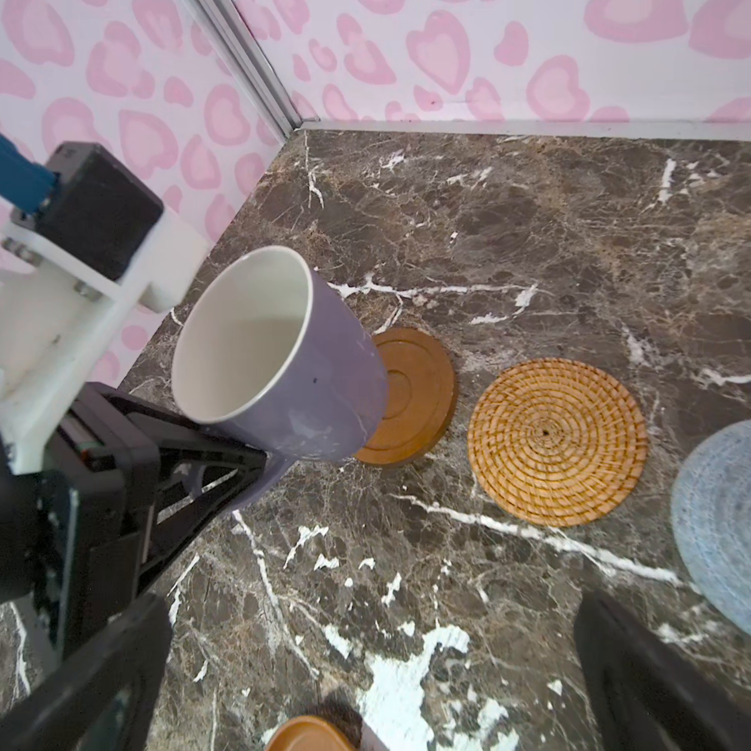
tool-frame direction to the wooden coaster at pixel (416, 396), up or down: Down.
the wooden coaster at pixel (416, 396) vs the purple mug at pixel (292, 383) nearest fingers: The purple mug.
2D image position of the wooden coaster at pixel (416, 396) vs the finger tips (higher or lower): Higher.
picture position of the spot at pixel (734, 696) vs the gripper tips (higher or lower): Lower.
